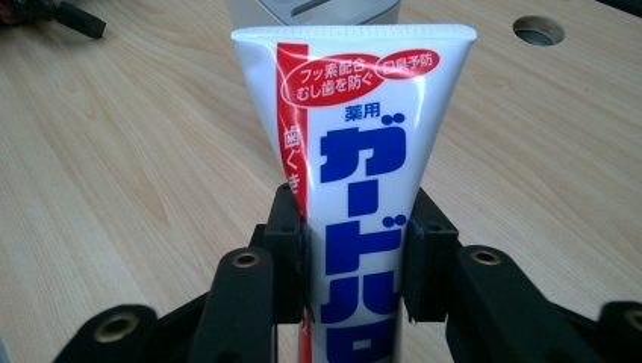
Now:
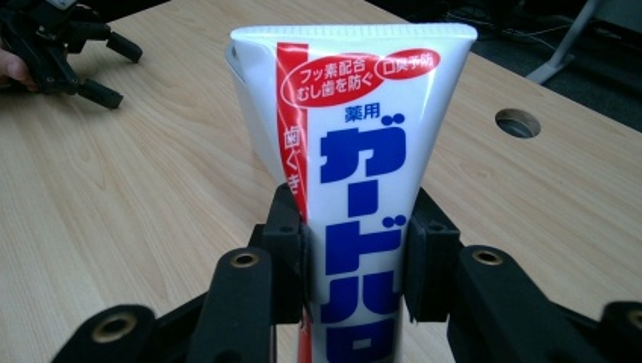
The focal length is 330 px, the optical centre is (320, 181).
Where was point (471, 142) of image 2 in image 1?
[486, 53]
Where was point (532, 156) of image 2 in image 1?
[553, 64]
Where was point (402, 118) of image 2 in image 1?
moved
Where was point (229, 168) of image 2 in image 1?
[224, 91]
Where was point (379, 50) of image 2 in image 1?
moved
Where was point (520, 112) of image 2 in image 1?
[541, 20]
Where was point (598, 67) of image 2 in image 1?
out of view
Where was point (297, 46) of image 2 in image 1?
moved
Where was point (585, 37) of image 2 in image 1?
out of view
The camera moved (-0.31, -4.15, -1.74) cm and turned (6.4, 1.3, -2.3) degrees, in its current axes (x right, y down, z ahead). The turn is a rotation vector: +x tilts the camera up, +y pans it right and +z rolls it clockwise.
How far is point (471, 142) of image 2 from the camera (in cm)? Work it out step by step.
Same point in image 1: (486, 53)
Lens distortion: small
Corrected for the turn = (486, 53) rotated by (-6.4, -1.3, 2.3) degrees = (475, 101)
Shift in y = 101 - 142 = -41 px
Pixels from centre = 101 - 181 = -80 px
Depth = (focal length * move down - pixels from centre * move ahead) / shift = (330 * (-4.15) - (-80) * (-1.74)) / (-41) = (-1369.5 - 139.2) / (-41) = -1508.7 / (-41) = 36.8 cm
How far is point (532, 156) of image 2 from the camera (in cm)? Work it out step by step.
Same point in image 1: (553, 64)
Lens distortion: small
Corrected for the turn = (553, 64) rotated by (-6.4, -1.3, 2.3) degrees = (539, 114)
Shift in y = 114 - 156 = -42 px
Pixels from centre = 114 - 181 = -67 px
Depth = (focal length * move down - pixels from centre * move ahead) / shift = (330 * (-4.15) - (-67) * (-1.74)) / (-42) = (-1369.5 - 116.58) / (-42) = -1486.08 / (-42) = 35.4 cm
